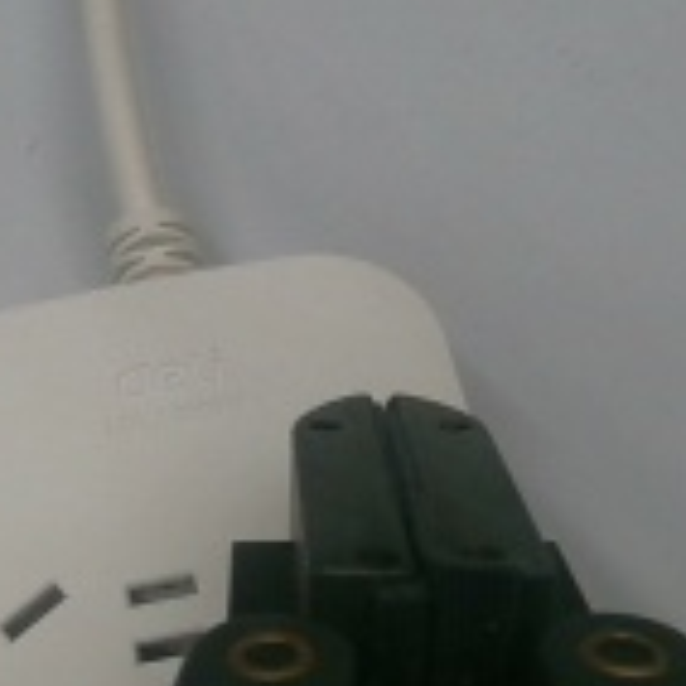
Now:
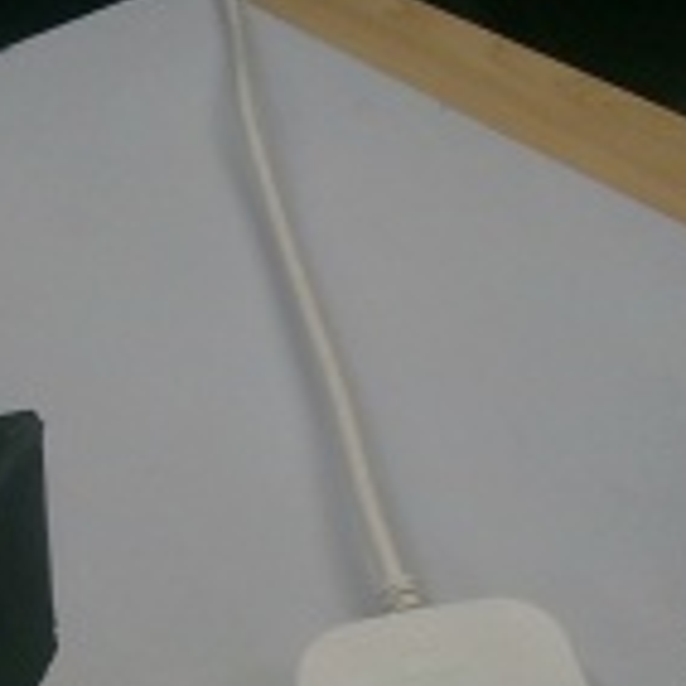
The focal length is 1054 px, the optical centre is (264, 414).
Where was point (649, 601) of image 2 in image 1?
[619, 255]
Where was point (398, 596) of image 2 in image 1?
[141, 248]
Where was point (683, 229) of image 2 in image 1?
out of view
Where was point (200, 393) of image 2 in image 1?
out of view
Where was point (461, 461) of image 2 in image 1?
[316, 6]
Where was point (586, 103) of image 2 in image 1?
out of view
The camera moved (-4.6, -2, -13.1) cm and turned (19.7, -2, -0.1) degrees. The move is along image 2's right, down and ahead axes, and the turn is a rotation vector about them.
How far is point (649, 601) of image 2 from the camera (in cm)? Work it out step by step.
Same point in image 1: (619, 255)
Lens distortion: small
Corrected for the turn = (619, 255) rotated by (-19.7, 2, 0.1) degrees = (664, 622)
Shift in y = 622 - 601 = 21 px
Pixels from centre = 622 - 414 = 208 px
Depth = (focal length * move down - pixels from centre * move ahead) / shift = (1054 * (-2) - 208 * (-13.1)) / 21 = (-2108 - (-2724.8)) / 21 = 616.8 / 21 = 29.4 cm
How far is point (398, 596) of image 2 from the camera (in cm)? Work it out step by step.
Same point in image 1: (141, 248)
Lens distortion: small
Corrected for the turn = (141, 248) rotated by (-19.7, 2, 0.1) degrees = (178, 614)
Shift in x = 178 - 398 = -220 px
Pixels from centre = 178 - 264 = -86 px
Depth = (focal length * move right - pixels from centre * move ahead) / shift = (1054 * (-4.6) - (-86) * (-13.1)) / (-220) = (-4848.4 - 1126.6) / (-220) = -5975 / (-220) = 27.2 cm
